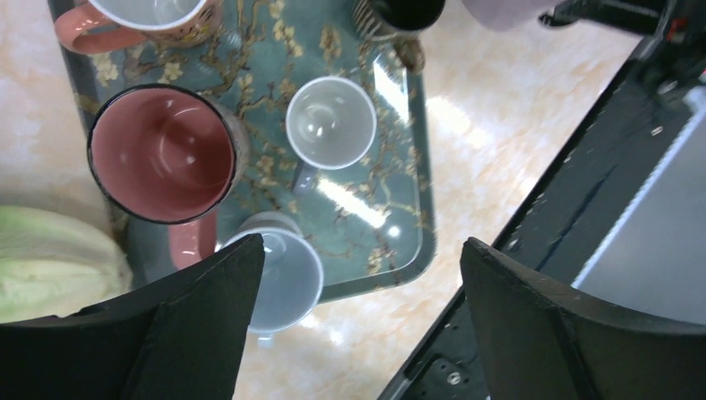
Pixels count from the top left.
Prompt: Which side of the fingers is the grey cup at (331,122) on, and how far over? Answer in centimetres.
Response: left 2.5 cm

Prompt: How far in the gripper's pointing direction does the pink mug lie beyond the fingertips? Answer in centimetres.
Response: 15.7 cm

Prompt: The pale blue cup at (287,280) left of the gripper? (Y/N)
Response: Y

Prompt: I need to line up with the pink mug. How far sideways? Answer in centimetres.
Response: left 17.7 cm

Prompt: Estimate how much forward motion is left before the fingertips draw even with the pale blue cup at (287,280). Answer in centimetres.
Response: 6.8 cm

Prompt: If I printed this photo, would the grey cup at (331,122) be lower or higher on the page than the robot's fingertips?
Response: higher

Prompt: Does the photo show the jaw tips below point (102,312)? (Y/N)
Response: N

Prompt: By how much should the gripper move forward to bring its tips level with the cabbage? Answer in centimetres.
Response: 5.0 cm

